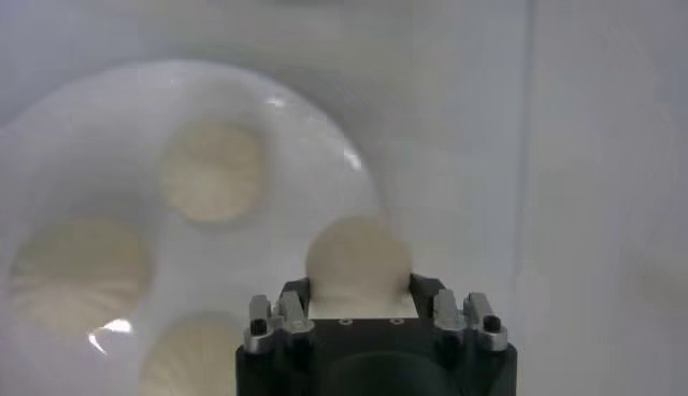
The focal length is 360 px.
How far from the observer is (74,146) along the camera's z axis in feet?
0.824

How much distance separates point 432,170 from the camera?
0.382m

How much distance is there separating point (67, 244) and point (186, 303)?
95mm

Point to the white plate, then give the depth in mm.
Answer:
(312, 140), 310 mm

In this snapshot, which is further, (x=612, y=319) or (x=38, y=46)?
(x=612, y=319)

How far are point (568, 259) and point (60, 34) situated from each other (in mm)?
544

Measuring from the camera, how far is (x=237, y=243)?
30.3 cm

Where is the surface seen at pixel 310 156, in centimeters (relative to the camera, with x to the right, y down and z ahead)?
(-3.2, -4.2, 31.5)

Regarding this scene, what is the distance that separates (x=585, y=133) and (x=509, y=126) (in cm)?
9.4

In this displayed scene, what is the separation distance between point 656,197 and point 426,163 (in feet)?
0.980

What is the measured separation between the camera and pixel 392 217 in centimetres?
36.3

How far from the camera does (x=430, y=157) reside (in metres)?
0.381

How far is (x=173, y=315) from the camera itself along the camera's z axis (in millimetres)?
284

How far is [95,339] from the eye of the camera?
10.33 inches

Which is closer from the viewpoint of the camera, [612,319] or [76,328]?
[76,328]

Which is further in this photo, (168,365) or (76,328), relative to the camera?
(168,365)

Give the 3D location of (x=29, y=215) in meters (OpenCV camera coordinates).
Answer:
(-0.220, 0.008, 0.243)

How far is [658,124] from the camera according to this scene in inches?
16.78
